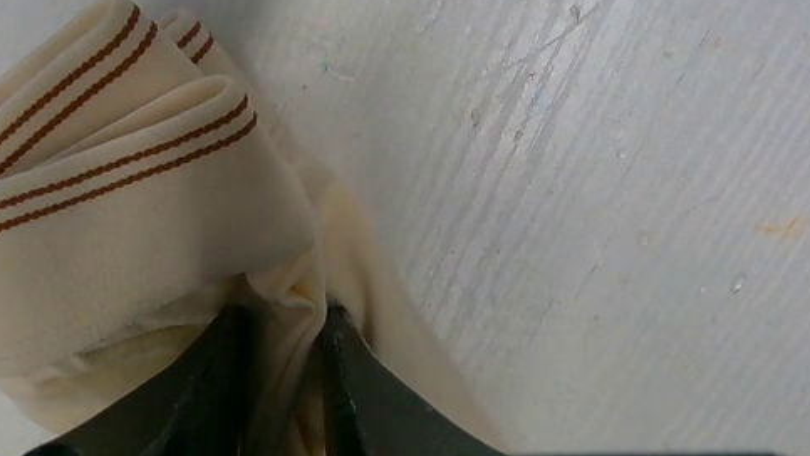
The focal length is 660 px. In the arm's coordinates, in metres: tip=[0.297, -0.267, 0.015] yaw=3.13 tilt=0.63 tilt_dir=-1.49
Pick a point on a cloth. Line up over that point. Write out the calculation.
Cloth: pixel (119, 191)
Going straight down, the gripper lands at: (286, 317)
Error right in the image ≈ -0.024 m
Error up in the image ≈ 0.035 m
Image right, in the arm's axes = (cos(yaw), sin(yaw)) = (cos(3.13), sin(3.13)) = (-1.000, 0.012)
Image up, in the arm's axes = (-sin(yaw), cos(yaw)) = (-0.012, -1.000)
Move = error right × image right + error up × image up = -0.024 × (-1.000, 0.012) + 0.035 × (-0.012, -1.000) = (0.024, -0.035) m
Goal = tip + move = (0.297, -0.267) + (0.024, -0.035) = (0.321, -0.302) m
Distance to move = √(0.024² + (-0.035)²) = 0.042 m
Lined up already (within 0.02 m)? 0.042 ≥ 0.02, so no
